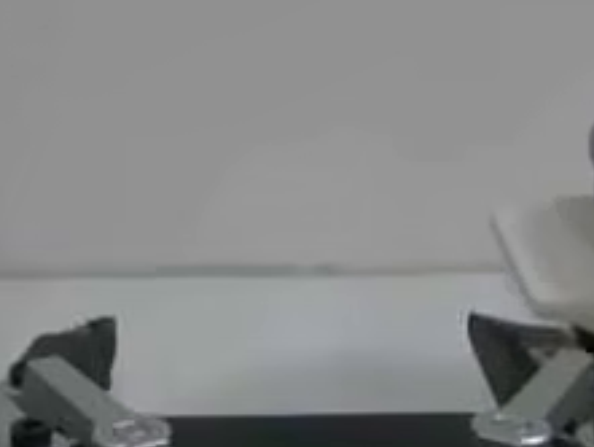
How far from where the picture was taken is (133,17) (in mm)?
668

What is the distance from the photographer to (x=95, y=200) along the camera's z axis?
72.8 cm

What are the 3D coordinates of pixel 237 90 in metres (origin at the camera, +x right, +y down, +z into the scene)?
(-0.048, -0.106, 0.693)

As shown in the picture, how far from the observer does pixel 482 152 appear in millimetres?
717

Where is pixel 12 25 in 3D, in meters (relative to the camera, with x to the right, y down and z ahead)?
(-0.224, -0.155, 0.669)

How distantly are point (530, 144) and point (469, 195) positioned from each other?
64 millimetres

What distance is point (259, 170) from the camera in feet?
2.361

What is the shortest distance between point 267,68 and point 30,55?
0.615 ft

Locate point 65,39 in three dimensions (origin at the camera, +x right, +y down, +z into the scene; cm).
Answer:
(-18.2, -14.4, 67.4)

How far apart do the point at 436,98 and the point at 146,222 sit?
10.16 inches

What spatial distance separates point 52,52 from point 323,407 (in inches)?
13.43

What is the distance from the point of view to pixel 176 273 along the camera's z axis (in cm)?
75.2

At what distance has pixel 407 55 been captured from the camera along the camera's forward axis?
2.242 ft

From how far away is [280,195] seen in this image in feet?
2.390

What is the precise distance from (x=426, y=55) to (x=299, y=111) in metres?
0.108

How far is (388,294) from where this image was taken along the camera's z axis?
2.334 feet

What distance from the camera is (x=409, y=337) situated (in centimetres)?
65.3

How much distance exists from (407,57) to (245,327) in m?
0.240
